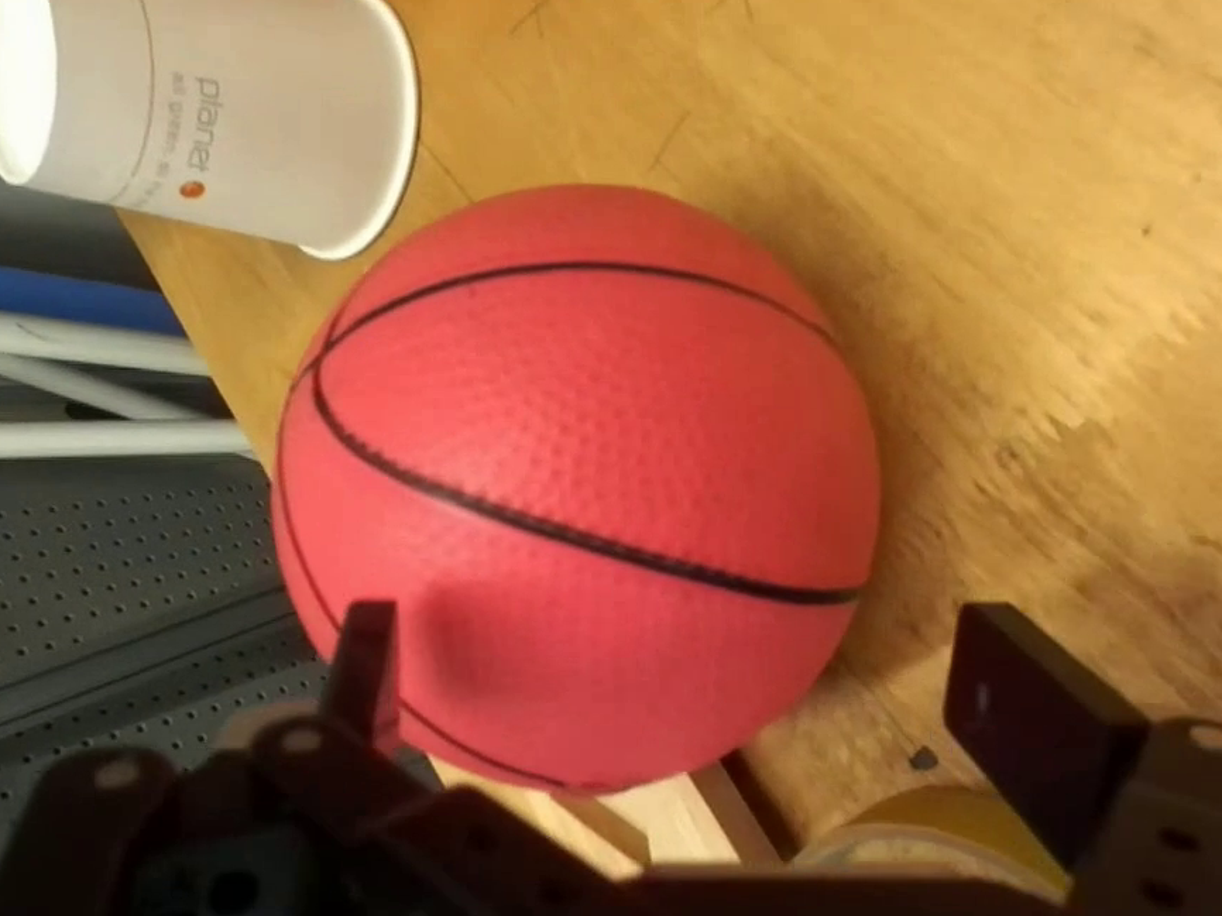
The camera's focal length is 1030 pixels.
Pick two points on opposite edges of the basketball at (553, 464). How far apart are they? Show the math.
Actual size ~ 10.7 cm
Edge pixels: (366, 274), (791, 705)
Size in pixels = sqrt((791 - 366)**2 + (705 - 274)**2) = 605 px
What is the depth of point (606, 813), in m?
0.267
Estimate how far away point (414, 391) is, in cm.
16.6
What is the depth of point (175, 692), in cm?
97.6
